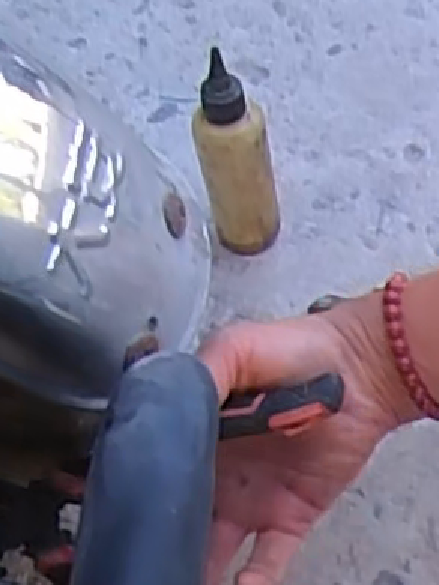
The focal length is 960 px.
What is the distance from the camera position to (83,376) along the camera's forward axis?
305 millimetres

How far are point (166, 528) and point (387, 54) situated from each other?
0.50 meters

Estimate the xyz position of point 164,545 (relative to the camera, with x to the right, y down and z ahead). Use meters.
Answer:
(-0.012, 0.054, 0.203)

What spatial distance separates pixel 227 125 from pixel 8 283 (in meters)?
0.24

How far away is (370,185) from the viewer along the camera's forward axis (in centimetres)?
59.3

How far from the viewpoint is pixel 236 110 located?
1.591ft

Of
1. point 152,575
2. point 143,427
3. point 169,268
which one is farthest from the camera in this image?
point 169,268

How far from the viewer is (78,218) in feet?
0.95

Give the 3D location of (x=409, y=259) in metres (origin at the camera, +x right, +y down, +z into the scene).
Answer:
(0.113, -0.020, 0.565)

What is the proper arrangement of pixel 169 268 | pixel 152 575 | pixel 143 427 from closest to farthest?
pixel 152 575
pixel 143 427
pixel 169 268

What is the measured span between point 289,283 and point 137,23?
0.23 m

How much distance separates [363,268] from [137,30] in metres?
0.24

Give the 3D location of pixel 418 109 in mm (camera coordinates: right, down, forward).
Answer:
(130, -119, 619)

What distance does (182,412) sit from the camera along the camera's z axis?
0.751 ft

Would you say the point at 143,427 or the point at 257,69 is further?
the point at 257,69

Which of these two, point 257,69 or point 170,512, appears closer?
point 170,512

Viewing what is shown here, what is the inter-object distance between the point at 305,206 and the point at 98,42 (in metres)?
0.20

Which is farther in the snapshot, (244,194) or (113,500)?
(244,194)

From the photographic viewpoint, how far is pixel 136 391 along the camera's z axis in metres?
0.23

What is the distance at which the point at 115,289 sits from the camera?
302 mm

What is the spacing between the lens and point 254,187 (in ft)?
1.72

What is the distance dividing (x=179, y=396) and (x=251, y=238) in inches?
13.23

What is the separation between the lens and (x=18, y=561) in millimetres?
403
